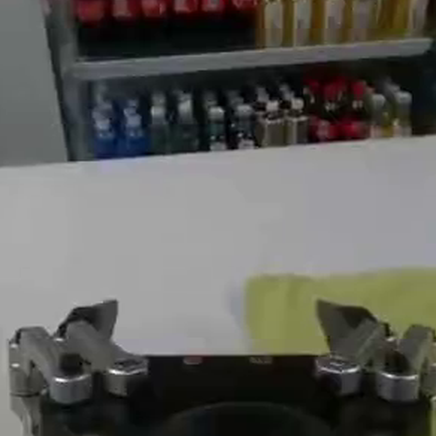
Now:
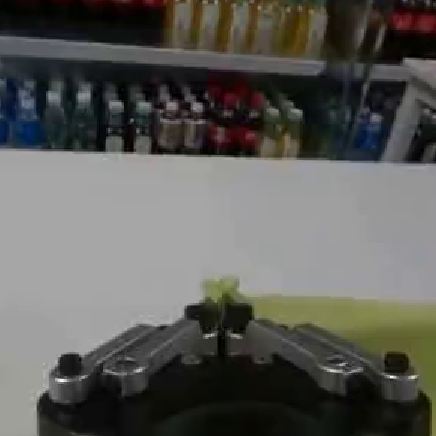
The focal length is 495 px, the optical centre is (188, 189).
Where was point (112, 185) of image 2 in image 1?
[231, 182]
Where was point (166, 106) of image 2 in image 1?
[266, 107]
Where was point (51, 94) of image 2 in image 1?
[154, 110]
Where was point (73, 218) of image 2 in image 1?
[199, 215]
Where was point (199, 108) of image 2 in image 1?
[299, 104]
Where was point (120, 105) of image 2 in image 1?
[220, 111]
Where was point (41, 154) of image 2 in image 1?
[160, 160]
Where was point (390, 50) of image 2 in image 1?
out of view
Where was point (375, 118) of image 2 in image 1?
out of view
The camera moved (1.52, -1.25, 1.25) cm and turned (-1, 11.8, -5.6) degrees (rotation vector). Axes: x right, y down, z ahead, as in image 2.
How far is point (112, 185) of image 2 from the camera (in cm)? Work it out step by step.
Same point in image 1: (231, 182)
Lens distortion: small
Corrected for the turn = (231, 182) rotated by (1, -11.8, 5.6) degrees = (130, 173)
Parallax in x = 130 − 112 = 18 px
Pixels from centre = 130 − 188 = -58 px
Depth = (focal length × move right − pixels from centre × move ahead) / parallax = (495 × 1.52 − (-58) × 1.25) / 18 = (752.4 − (-72.5)) / 18 = 824.9 / 18 = 45.8 cm
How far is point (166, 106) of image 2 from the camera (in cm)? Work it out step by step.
Same point in image 1: (266, 107)
Lens distortion: small
Corrected for the turn = (266, 107) rotated by (1, -11.8, 5.6) degrees = (172, 102)
Parallax in x = 172 − 166 = 6 px, too small to triangulate
Depth by eye ≈ 127.4 cm
